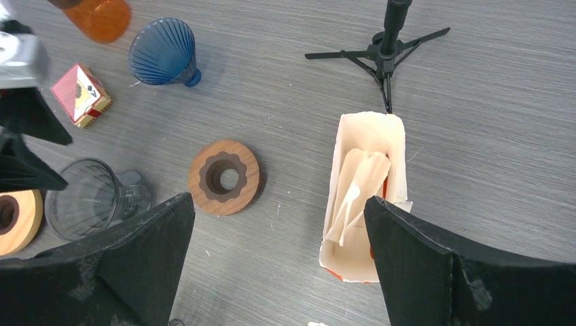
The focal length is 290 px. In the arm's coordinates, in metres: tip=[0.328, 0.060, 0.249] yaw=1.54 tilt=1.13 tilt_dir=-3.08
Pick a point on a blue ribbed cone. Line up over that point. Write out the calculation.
Blue ribbed cone: pixel (162, 56)
Going straight down, the gripper lands at: (316, 225)
Gap right in the picture ≈ -0.206 m
Gap up in the picture ≈ 0.233 m
Picture right, in the arm's axes = (cos(yaw), sin(yaw)) = (cos(1.54), sin(1.54)) = (0.031, 1.000)
Picture up, in the arm's axes = (-sin(yaw), cos(yaw)) = (-1.000, 0.031)
Move = gap right * picture right + gap up * picture up = -0.206 * (0.031, 1.000) + 0.233 * (-1.000, 0.031) = (-0.239, -0.199) m
New position = tip + move = (0.328, 0.060) + (-0.239, -0.199) = (0.089, -0.139) m
Length of the move = sqrt((-0.239)^2 + (-0.199)^2) = 0.311 m
Lined up to begin with (within 0.02 m)? 0.311 >= 0.02, so no
